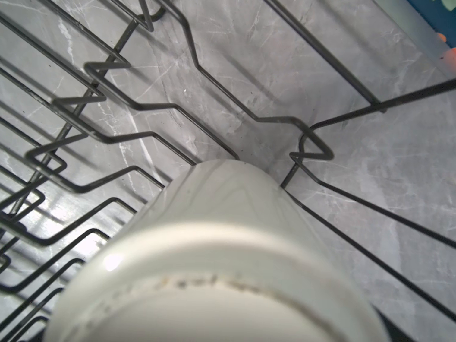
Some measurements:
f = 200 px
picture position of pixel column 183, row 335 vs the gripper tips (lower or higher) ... lower
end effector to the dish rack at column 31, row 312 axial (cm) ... 3.7
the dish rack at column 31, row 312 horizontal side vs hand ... left
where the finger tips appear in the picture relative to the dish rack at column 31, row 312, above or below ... above
